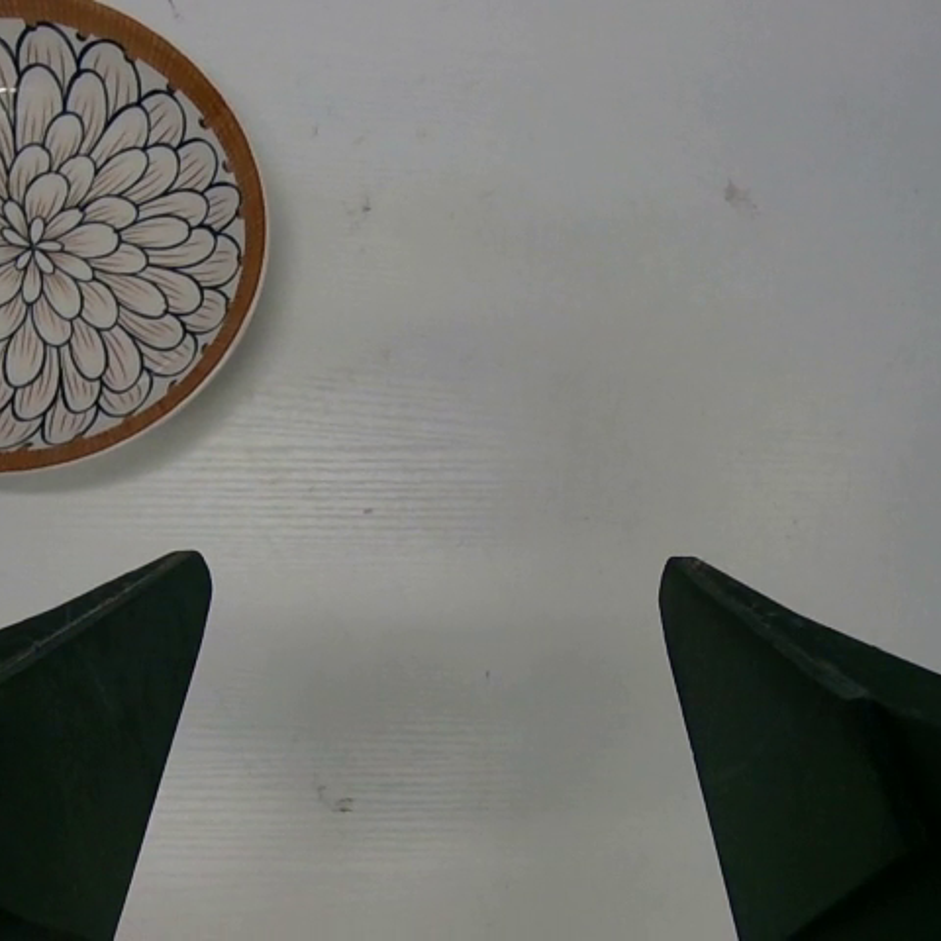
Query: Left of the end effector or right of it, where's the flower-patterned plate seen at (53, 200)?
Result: left
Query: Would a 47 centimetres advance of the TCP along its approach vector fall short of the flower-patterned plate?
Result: No.
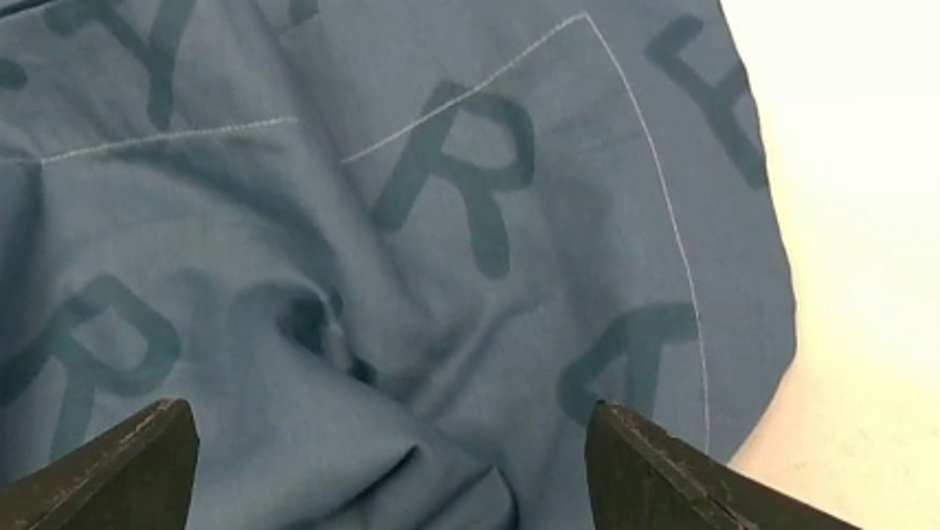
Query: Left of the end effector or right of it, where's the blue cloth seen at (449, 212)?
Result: right
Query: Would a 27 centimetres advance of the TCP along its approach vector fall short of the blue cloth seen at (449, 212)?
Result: No.
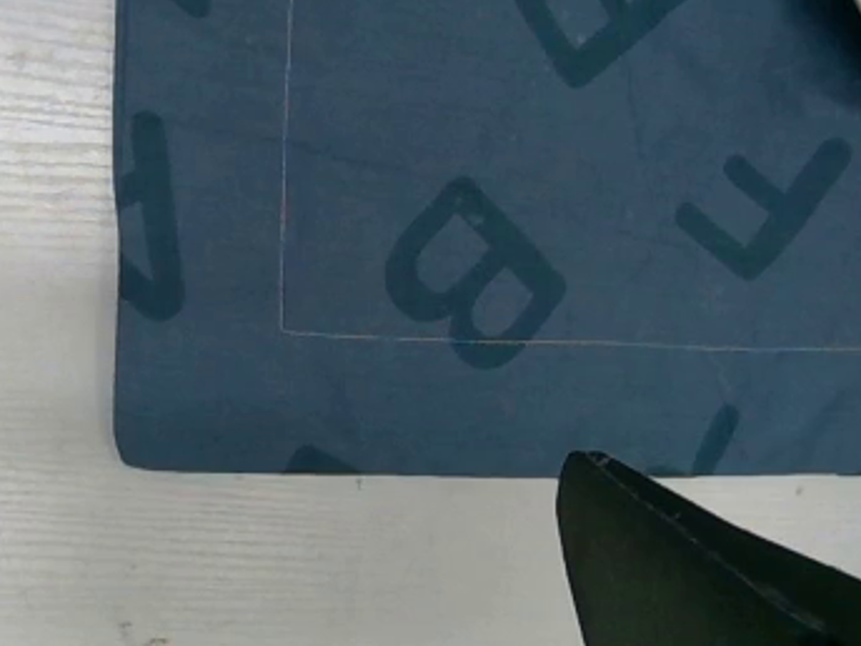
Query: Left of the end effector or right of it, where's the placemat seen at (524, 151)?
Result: right
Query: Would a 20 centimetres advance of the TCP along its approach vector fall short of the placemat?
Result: No.
